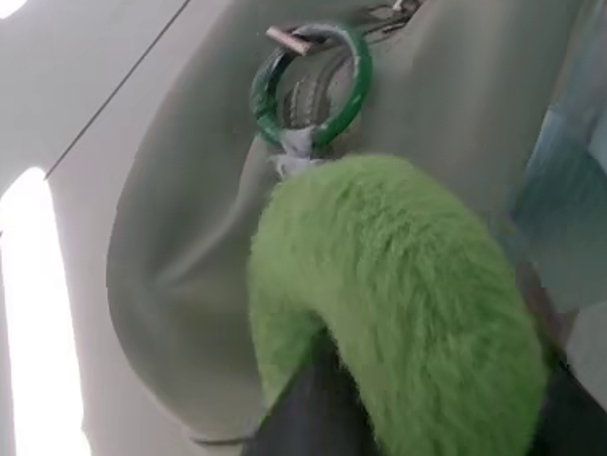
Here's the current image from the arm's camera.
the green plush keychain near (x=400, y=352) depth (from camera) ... 6.3 centimeters
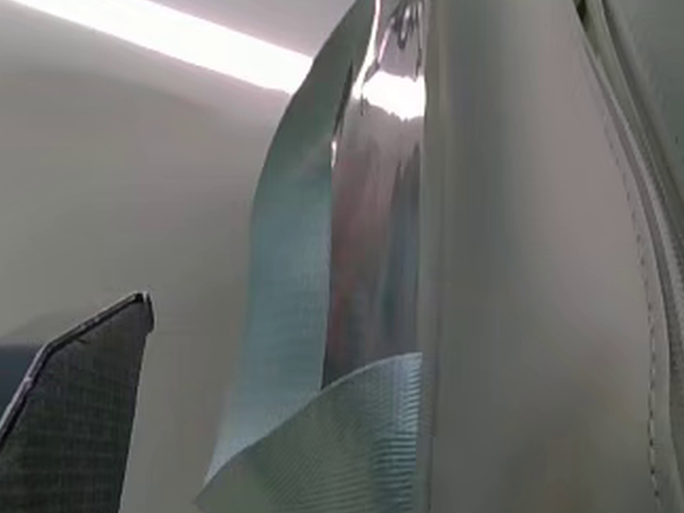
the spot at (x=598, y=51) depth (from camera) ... 14.5 centimeters
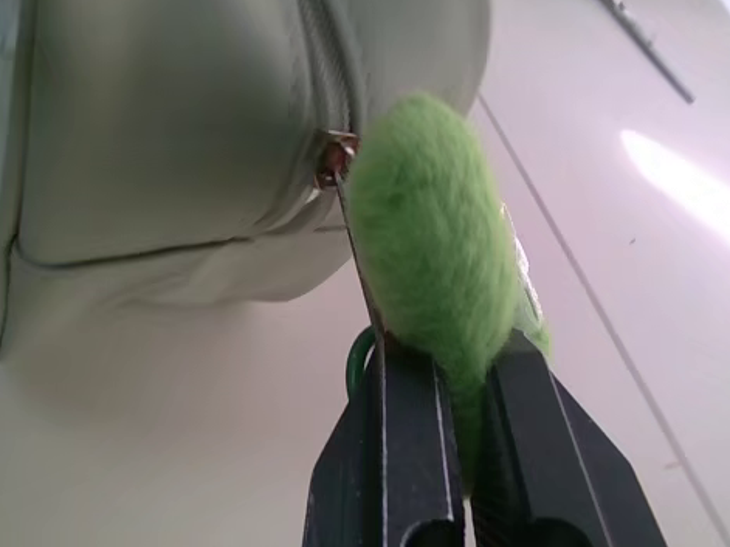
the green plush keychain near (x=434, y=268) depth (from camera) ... 7.1 centimeters
